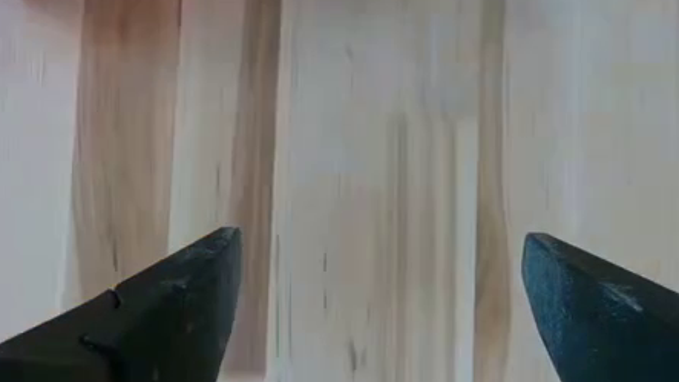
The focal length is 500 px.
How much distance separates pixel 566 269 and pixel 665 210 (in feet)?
0.52

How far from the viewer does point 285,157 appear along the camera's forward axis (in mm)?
216

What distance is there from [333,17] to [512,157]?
0.328 ft

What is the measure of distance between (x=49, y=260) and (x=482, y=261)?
0.611 ft

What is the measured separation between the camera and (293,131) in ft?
0.71

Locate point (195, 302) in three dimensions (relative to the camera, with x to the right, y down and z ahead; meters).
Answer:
(-0.024, 0.018, 0.083)

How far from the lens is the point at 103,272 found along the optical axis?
0.21 m

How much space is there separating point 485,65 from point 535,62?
0.074 feet

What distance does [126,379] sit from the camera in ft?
0.21

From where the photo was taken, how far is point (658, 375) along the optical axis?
69mm

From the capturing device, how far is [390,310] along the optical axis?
0.21 m

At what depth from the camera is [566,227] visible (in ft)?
0.70

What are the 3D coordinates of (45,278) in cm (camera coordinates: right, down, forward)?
(-12.7, 3.7, 21.5)

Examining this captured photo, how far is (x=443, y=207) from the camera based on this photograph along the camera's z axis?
0.704ft

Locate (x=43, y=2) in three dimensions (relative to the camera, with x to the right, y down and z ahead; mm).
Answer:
(-133, -85, 219)

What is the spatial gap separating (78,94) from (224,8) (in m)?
0.07

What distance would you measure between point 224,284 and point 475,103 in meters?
0.16

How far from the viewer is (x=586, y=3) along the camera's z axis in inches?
8.51
